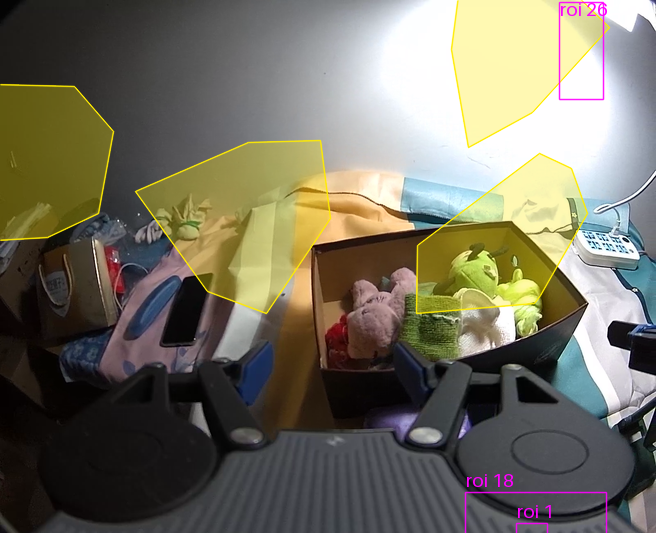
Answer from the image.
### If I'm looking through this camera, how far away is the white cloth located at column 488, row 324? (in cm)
31.1 cm.

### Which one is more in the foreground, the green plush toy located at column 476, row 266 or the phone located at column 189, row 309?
The green plush toy.

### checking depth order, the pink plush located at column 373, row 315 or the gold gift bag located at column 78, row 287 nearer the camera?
The pink plush.

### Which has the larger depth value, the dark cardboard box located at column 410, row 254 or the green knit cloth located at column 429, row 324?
The dark cardboard box.

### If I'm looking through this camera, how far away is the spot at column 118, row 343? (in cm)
46.5 cm.

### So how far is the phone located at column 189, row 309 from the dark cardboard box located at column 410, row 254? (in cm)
39.4 cm.

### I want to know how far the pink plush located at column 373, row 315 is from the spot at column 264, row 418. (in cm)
19.3 cm.

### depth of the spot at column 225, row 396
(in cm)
7.5 cm.

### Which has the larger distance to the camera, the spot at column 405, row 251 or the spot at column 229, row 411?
The spot at column 405, row 251.

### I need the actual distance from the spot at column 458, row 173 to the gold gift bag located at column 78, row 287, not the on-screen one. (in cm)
85.3 cm.

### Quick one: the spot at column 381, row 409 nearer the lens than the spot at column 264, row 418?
Yes.

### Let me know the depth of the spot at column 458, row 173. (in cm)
61.1 cm.

